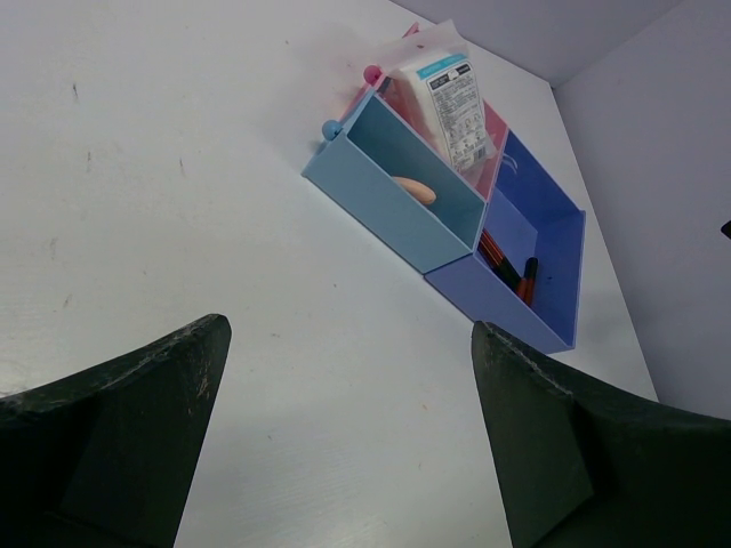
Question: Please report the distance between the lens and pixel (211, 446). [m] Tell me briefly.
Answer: The camera is separated from pixel (211, 446) by 0.303 metres.

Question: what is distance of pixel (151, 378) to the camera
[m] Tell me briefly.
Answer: The estimated depth of pixel (151, 378) from the camera is 0.099 metres.

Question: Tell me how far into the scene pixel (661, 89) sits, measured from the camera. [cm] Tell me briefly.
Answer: The range from the camera to pixel (661, 89) is 76.3 centimetres.

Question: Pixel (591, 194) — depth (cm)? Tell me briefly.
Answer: In this image, the depth of pixel (591, 194) is roughly 85.3 centimetres.

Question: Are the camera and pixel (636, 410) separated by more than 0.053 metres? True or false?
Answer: True

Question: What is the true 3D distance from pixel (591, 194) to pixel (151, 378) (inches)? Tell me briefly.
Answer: The estimated distance from pixel (151, 378) to pixel (591, 194) is 35.9 inches.

